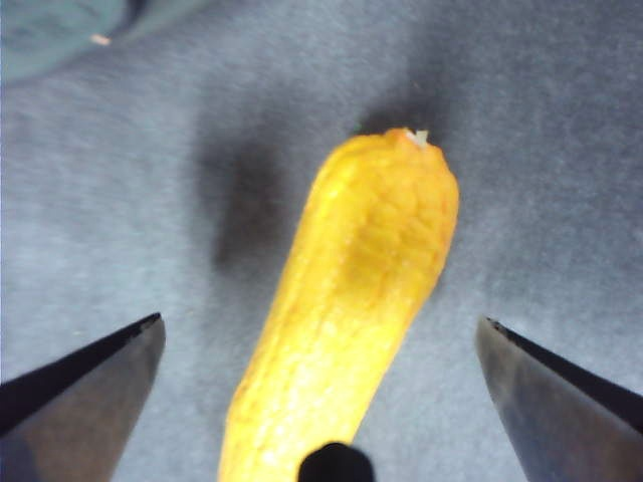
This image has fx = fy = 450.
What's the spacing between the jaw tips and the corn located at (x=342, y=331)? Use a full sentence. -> Distance from the claw tips to the corn located at (x=342, y=331) is estimated at 1.1 cm.
